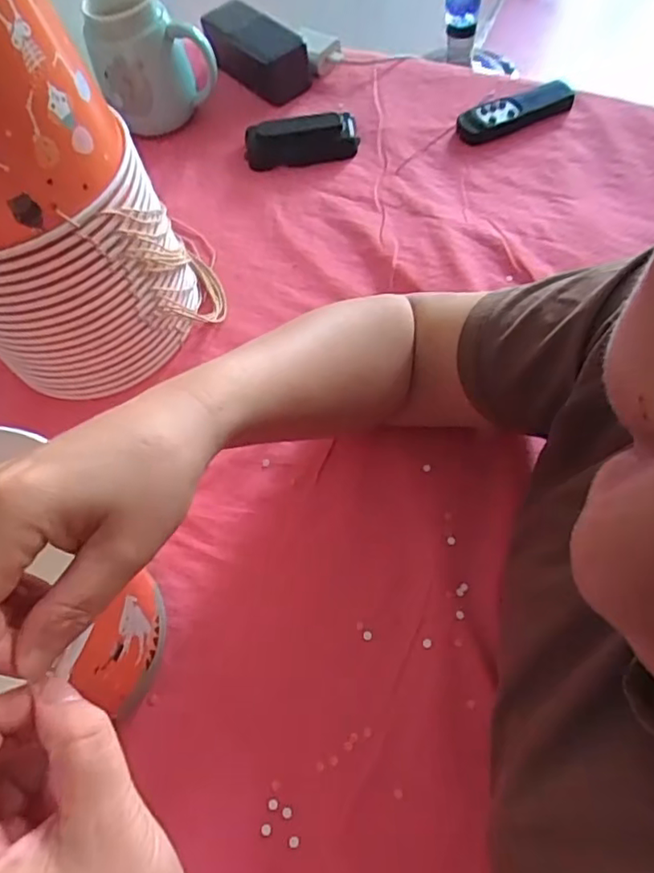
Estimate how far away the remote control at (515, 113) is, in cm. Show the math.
Edges: (456, 132), (573, 90)
Physical span across the view ≈ 12.0 cm
Span in pixels = √((573 − 456)² + (132 − 90)²) = 124 px
Focal length ≈ 600 px
Depth = focal length × physical span / span in pixels = 600 × 12.0 / 124 = 58.1 cm
